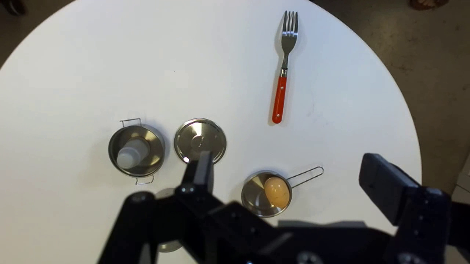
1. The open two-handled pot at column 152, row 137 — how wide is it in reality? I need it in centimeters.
Approximately 10.0 centimeters.
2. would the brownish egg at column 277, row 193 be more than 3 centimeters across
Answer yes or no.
Yes
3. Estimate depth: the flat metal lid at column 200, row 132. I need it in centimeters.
50.5 centimeters from the camera.
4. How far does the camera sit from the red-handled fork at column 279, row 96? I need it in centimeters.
I'd estimate 47.9 centimeters.
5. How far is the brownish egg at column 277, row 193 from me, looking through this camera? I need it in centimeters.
It's 49.8 centimeters away.
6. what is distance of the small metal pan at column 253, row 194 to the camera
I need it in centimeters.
The depth is 52.6 centimeters.
